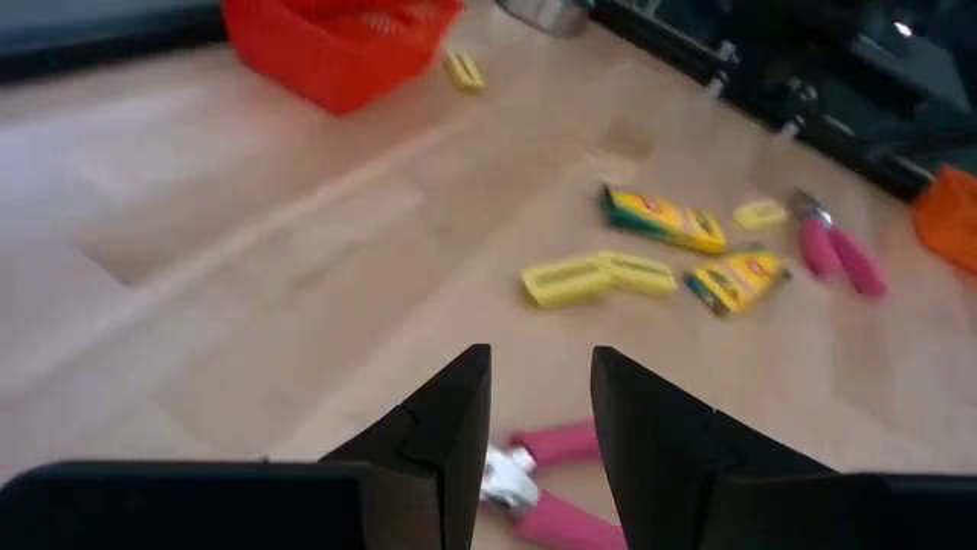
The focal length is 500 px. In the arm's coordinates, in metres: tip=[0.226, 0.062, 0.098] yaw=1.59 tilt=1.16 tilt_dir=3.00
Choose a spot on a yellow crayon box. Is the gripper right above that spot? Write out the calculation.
Yellow crayon box: pixel (735, 280)
Where the gripper would land: (416, 530)
Gap right in the image ≈ 0.207 m
Gap up in the image ≈ 0.184 m
Image right, in the arm's axes = (cos(yaw), sin(yaw)) = (cos(1.59), sin(1.59)) = (-0.019, 1.000)
Image up, in the arm's axes = (-sin(yaw), cos(yaw)) = (-1.000, -0.019)
Move = gap right × image right + gap up × image up = 0.207 × (-0.019, 1.000) + 0.184 × (-1.000, -0.019) = (-0.188, 0.204) m
Goal = tip + move = (0.226, 0.062) + (-0.188, 0.204) = (0.038, 0.266) m
Length of the move = √((-0.188)² + 0.204²) = 0.277 m
Lined up (within 0.02 m)? 0.277 ≥ 0.02, so no
